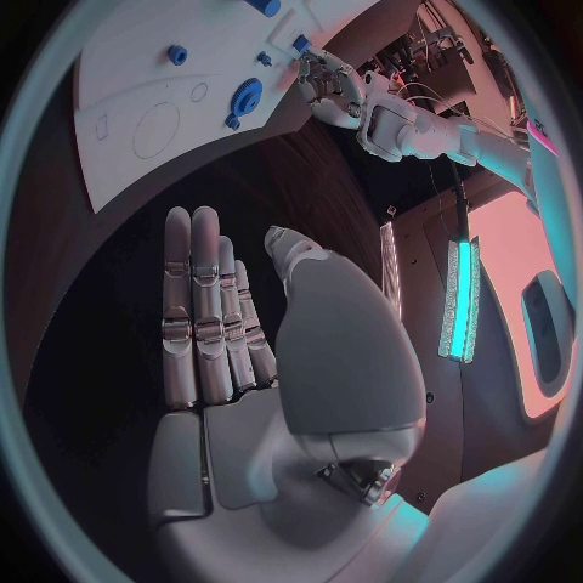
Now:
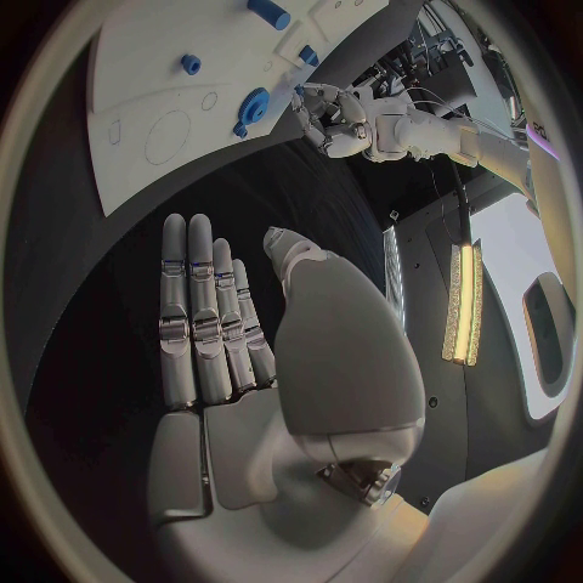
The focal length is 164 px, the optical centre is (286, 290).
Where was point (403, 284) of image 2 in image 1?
[400, 281]
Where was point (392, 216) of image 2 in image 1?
[390, 212]
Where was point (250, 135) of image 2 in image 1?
[244, 127]
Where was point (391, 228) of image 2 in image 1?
[389, 224]
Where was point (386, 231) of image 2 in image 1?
[384, 226]
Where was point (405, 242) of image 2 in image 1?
[402, 238]
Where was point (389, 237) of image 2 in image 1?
[386, 232]
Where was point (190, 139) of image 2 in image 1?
[180, 131]
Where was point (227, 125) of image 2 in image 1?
[219, 117]
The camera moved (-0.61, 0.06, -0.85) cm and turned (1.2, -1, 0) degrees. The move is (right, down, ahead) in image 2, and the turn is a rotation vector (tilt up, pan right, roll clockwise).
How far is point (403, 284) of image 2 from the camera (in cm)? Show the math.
In image 1: (400, 281)
Lens distortion: too large to triangulate
Depth ≈ 199.8 cm
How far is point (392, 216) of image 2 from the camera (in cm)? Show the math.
In image 1: (390, 212)
Lens distortion: too large to triangulate
Depth ≈ 263.6 cm
